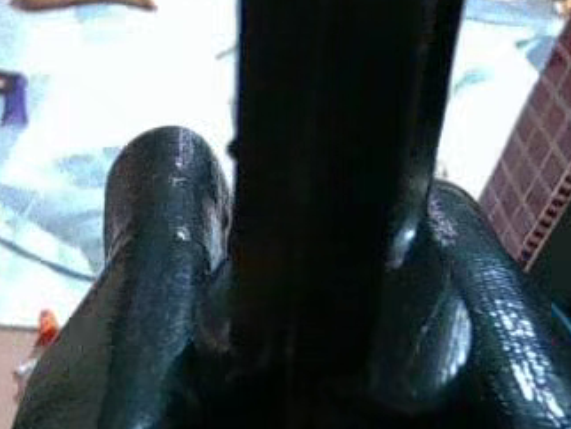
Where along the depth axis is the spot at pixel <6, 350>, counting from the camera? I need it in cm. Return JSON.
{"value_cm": 98.5}
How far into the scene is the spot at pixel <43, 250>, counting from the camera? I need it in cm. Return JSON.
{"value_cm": 112.9}
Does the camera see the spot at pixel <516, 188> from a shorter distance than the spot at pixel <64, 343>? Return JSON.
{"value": false}
